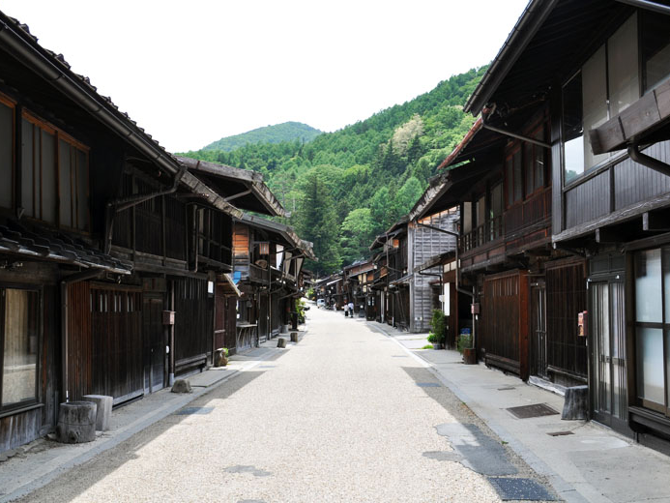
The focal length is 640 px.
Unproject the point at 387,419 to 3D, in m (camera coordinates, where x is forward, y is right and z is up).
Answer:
(11.75, 0.96, -3.08)

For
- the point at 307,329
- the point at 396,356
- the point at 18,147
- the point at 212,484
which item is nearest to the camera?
the point at 212,484

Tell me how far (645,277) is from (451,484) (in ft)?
14.3

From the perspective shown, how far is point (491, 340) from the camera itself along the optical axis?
20.5m

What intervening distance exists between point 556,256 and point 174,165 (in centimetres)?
826

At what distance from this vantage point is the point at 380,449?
30.2 ft

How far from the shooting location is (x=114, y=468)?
26.9 ft

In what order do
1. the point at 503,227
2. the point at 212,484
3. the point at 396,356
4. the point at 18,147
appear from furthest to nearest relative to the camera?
the point at 396,356
the point at 503,227
the point at 18,147
the point at 212,484

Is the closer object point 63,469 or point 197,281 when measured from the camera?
point 63,469

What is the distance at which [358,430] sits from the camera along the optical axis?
10.6 meters

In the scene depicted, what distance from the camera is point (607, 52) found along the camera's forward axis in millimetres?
9828

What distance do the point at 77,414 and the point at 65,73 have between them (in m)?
5.03

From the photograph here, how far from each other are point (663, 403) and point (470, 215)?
1565 centimetres

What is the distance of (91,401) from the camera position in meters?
10.5

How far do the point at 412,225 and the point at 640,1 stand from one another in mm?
35654

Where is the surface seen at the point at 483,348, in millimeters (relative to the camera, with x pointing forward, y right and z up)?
(21811, 5097, -3325)

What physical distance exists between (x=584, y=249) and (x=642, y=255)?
2.11 meters

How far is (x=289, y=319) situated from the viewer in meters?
50.8

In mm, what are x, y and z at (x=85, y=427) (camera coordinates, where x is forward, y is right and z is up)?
(9807, -3782, -2662)

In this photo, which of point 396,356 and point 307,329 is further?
point 307,329

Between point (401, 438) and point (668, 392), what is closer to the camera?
point (668, 392)

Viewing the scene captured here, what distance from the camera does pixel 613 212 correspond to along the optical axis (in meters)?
9.21

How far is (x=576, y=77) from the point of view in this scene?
11203mm
